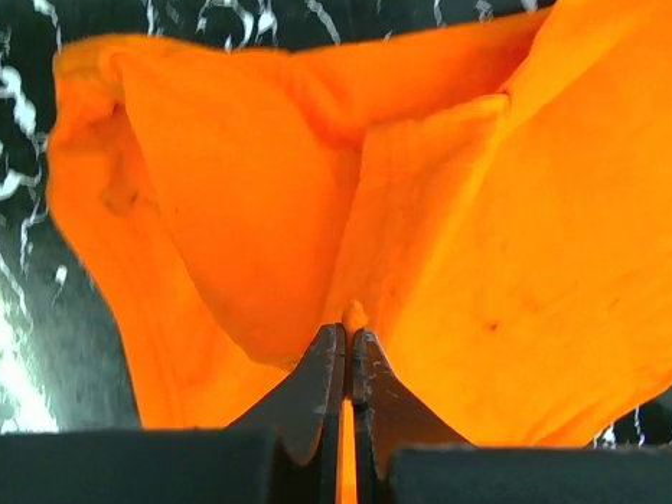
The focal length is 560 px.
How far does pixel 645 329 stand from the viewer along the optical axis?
0.414 meters

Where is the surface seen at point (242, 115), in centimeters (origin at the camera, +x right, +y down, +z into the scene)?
(-4.7, -6.8, 28.7)

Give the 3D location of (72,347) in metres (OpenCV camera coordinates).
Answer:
(-0.132, 0.048, 0.285)

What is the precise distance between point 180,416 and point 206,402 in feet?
0.048

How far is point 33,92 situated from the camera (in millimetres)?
270

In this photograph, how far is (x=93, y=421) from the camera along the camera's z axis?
0.954 feet

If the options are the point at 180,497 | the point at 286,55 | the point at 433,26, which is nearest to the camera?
the point at 180,497

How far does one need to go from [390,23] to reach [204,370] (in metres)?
0.221

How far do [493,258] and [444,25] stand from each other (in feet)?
0.485

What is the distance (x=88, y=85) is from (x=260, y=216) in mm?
99

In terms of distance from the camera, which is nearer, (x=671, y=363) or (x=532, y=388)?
(x=532, y=388)

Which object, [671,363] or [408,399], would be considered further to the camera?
[671,363]

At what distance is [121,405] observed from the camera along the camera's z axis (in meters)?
0.295

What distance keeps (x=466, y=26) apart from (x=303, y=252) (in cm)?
17.2

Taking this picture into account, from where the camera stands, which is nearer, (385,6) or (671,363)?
(385,6)

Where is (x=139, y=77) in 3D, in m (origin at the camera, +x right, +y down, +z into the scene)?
(-0.091, -0.081, 0.265)

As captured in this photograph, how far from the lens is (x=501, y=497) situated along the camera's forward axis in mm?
30

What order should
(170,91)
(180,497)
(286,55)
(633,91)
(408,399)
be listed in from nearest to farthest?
1. (180,497)
2. (408,399)
3. (170,91)
4. (286,55)
5. (633,91)

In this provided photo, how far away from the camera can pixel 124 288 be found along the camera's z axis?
0.286 metres

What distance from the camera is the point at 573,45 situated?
0.310 metres

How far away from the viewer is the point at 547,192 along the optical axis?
37.6cm

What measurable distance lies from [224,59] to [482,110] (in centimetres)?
13.2

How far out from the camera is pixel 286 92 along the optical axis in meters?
0.300
